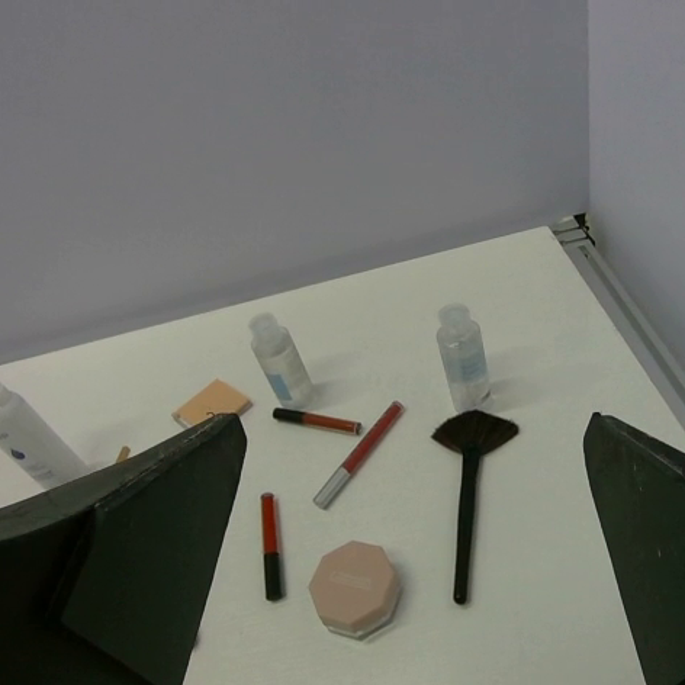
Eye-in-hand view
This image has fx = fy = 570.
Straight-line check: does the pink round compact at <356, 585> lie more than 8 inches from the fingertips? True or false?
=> true
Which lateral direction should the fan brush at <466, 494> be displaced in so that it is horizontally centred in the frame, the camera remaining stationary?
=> left
